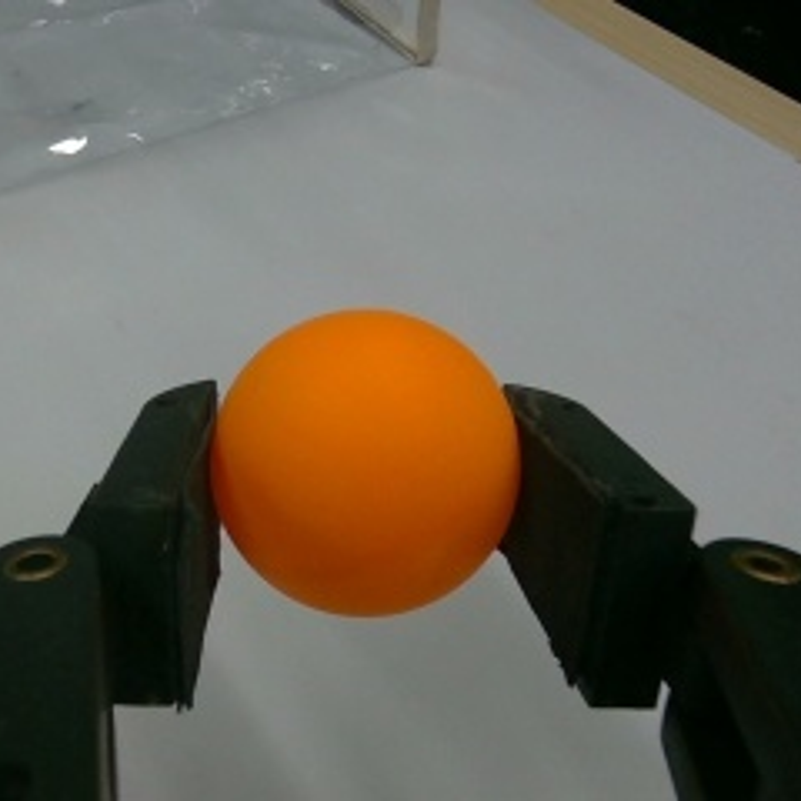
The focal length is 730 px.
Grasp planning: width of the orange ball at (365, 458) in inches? 1.4 inches
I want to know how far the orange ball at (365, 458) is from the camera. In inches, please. 3.0 inches
